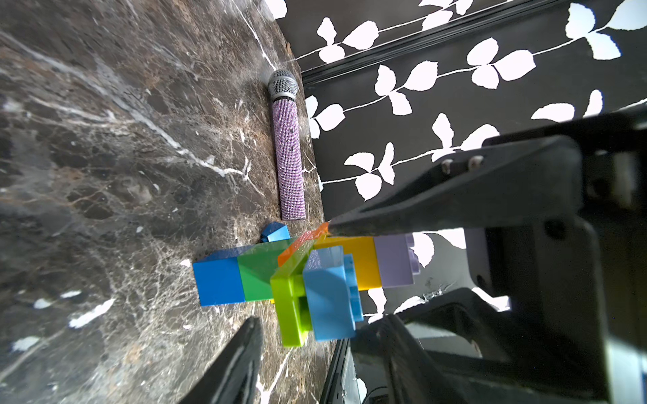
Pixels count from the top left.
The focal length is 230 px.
**Which lies at the greater depth: the glittery lilac microphone @ (x=289, y=154) or the blue-and-green stem @ (x=217, y=283)?
1: the glittery lilac microphone 2: the blue-and-green stem**
1: the glittery lilac microphone

**For my lab report, what is the width of the glittery lilac microphone @ (x=289, y=154)?
1: 2 centimeters 2: 4 centimeters 3: 1 centimeter**
2: 4 centimeters

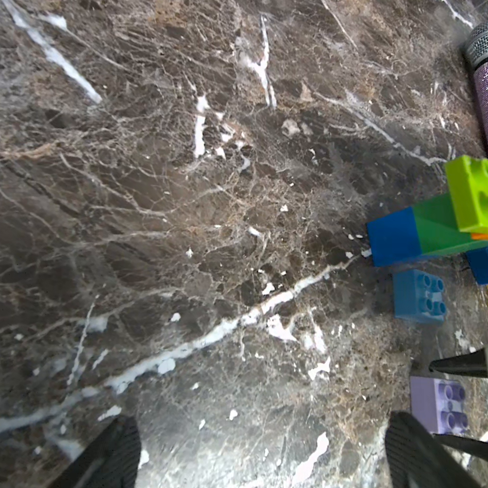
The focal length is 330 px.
**Which lies at the greater depth: the lime brick @ (x=484, y=193) or the light blue brick @ (x=419, y=294)?
1: the light blue brick 2: the lime brick**
1: the light blue brick

**For my lab report, what is the width of the light blue brick @ (x=419, y=294)?
1: 4 centimeters 2: 2 centimeters**
1: 4 centimeters

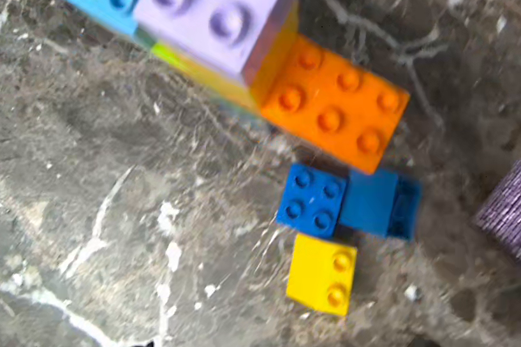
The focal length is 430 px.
**For my lab report, what is the width of the loose yellow brick @ (x=321, y=275)?
1: 7 centimeters 2: 15 centimeters 3: 31 centimeters 4: 3 centimeters**
4: 3 centimeters

